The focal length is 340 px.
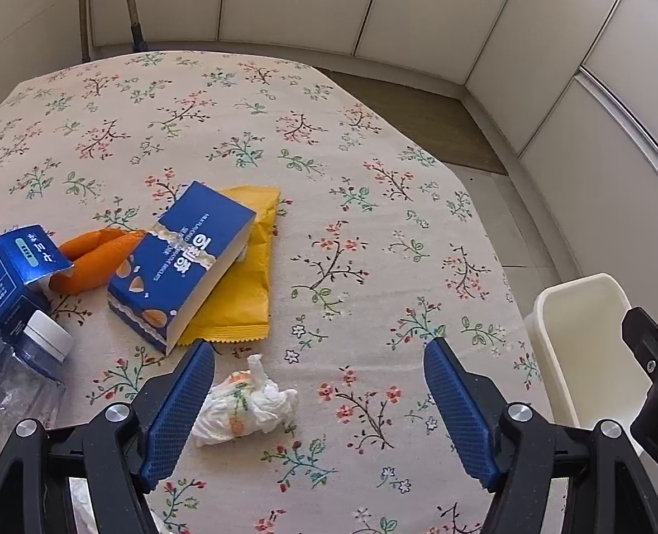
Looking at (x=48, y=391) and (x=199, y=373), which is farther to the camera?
(x=48, y=391)

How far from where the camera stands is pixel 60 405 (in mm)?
151

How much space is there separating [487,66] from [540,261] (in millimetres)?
637

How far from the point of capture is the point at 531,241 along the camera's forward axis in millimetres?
760

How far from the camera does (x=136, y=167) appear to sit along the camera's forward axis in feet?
0.847

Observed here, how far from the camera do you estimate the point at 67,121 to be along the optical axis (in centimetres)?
26.2

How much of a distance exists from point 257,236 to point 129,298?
0.306ft

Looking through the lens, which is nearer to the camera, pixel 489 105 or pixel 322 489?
pixel 322 489

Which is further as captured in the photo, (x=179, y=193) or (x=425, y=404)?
(x=179, y=193)

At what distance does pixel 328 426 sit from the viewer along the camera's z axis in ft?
0.633

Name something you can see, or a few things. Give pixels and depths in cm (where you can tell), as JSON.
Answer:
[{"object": "crumpled tissue", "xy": [246, 403], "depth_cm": 16.7}, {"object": "floral tablecloth", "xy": [221, 133], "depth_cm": 29.8}, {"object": "blue biscuit box", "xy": [179, 267], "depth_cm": 19.1}, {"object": "orange peel", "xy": [95, 261], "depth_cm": 19.0}, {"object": "clear plastic bottle", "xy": [3, 395]}, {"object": "yellow wrapper", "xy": [246, 278], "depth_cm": 21.6}]

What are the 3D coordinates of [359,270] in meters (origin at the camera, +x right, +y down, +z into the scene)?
(0.023, 0.003, 0.259)

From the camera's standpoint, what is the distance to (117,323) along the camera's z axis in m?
0.191

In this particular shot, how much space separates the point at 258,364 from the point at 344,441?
7.4 centimetres

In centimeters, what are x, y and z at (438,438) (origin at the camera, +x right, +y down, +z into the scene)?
(7.4, 11.5, 20.2)

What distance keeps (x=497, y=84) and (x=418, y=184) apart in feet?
2.632

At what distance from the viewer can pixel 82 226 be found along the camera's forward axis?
0.218 m

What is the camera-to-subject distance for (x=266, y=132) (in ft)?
1.033
